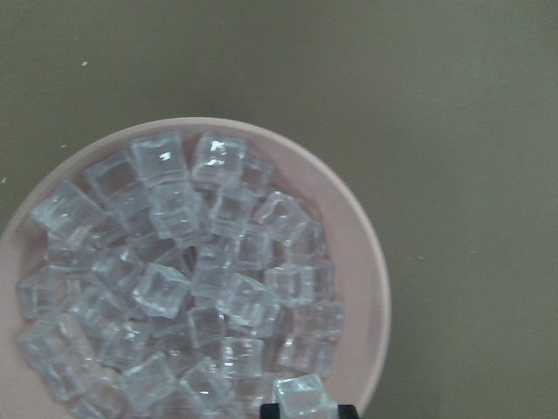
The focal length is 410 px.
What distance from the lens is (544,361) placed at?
1.181ft

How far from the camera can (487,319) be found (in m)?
0.351

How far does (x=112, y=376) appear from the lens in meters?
0.258

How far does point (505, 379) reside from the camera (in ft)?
1.159

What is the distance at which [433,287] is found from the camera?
338mm

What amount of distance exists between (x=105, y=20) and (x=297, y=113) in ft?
0.536

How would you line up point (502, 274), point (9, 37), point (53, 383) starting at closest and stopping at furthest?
point (53, 383)
point (9, 37)
point (502, 274)

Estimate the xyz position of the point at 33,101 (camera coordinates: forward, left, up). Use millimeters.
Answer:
(300, 183, 82)

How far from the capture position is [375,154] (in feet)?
1.088

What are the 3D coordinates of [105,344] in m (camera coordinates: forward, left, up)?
(0.258, 0.111, -0.084)

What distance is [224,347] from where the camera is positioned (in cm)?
26.5

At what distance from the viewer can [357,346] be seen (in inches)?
10.98

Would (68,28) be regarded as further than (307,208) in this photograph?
Yes

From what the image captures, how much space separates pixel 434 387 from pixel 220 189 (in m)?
0.245

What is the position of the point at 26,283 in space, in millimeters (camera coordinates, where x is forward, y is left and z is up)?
(249, 156, -44)

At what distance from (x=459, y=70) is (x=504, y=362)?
25.7 centimetres

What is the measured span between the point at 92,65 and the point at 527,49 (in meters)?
0.364

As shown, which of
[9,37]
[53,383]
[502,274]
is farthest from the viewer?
[502,274]

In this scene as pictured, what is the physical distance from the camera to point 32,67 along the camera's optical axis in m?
0.302

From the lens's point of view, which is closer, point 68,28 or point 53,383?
point 53,383

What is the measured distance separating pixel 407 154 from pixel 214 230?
176mm

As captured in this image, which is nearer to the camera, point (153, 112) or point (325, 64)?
point (153, 112)

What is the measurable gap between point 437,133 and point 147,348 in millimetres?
281
